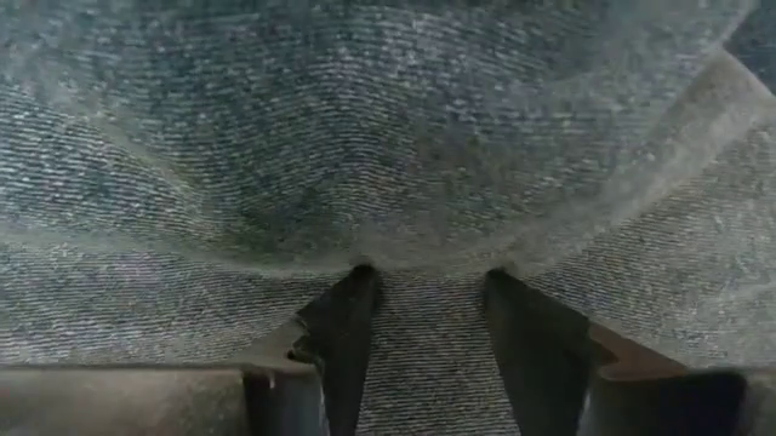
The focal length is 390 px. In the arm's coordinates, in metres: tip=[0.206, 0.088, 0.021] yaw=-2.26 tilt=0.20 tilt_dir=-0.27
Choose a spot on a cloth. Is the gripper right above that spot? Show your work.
Cloth: pixel (255, 143)
Spot straight below the gripper: (431, 286)
Offset right in the picture ≈ -0.042 m
Offset up in the picture ≈ 0.040 m
Picture right, in the arm's axes = (cos(yaw), sin(yaw)) = (cos(-2.26), sin(-2.26)) = (-0.636, -0.772)
Picture up, in the arm's axes = (-sin(yaw), cos(yaw)) = (0.772, -0.636)
Move = offset right × picture right + offset up × picture up = -0.042 × (-0.636, -0.772) + 0.040 × (0.772, -0.636) = (0.058, 0.007) m
Target = tip + move = (0.206, 0.088) + (0.058, 0.007) = (0.264, 0.095) m
Length of the move = √(0.058² + 0.007²) = 0.058 m
Lined up (within 0.02 m)? 0.058 ≥ 0.02, so no
